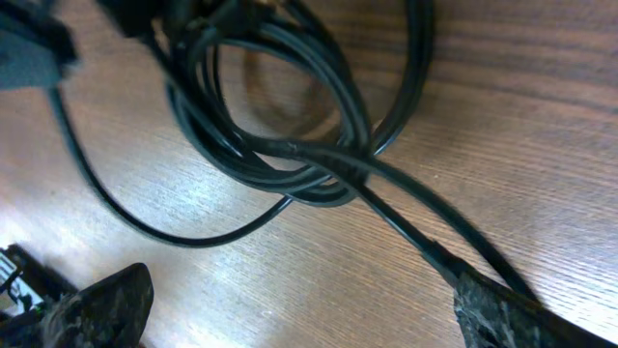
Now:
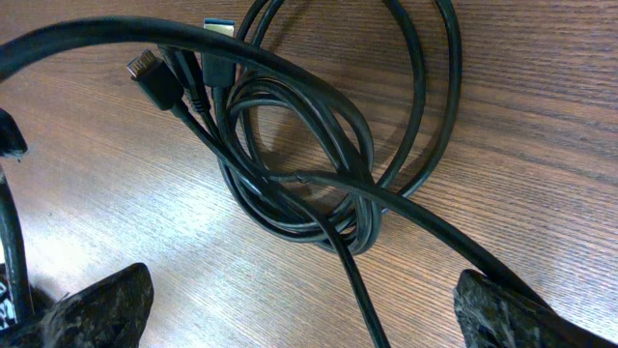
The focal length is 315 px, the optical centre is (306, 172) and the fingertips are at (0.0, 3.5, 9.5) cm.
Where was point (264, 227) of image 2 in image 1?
[264, 190]
